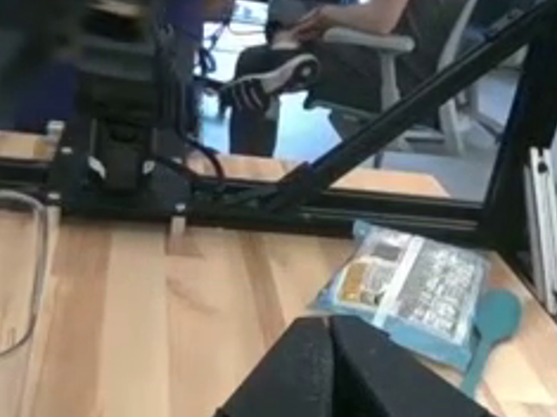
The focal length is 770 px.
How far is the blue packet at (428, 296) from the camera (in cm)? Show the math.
Physical span ≈ 9.9 cm
Edge pixels: (348, 264), (473, 314)
Span in the image = √((473 − 348)² + (314 − 264)²) = 135 px
Depth = focal length × physical span / span in the image = 770 × 9.9 / 135 = 56.5 cm
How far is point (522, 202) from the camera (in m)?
0.705
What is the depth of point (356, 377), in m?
0.085
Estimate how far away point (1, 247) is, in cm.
60.2
